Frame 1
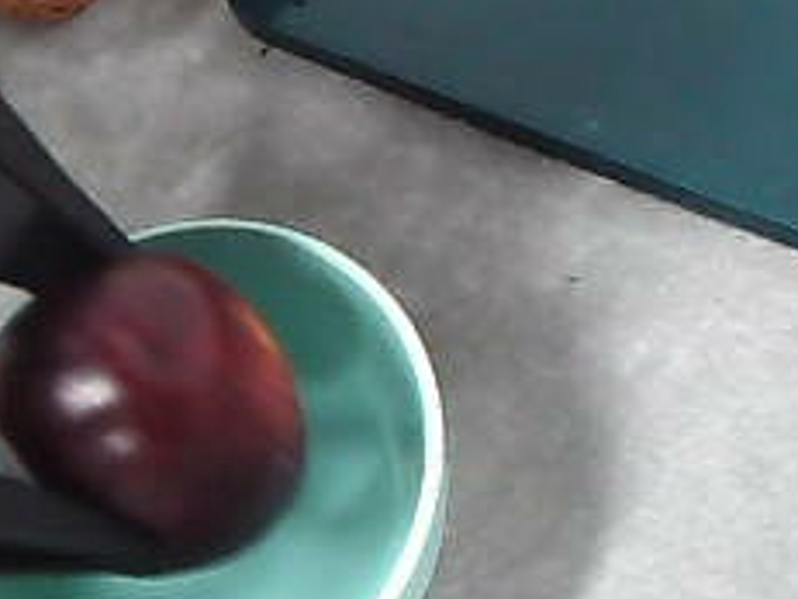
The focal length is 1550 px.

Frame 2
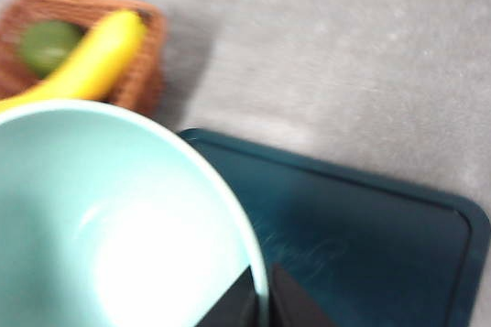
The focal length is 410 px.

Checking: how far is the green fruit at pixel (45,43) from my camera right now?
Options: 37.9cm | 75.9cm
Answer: 37.9cm
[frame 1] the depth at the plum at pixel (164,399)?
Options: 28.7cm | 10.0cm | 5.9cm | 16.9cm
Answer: 28.7cm
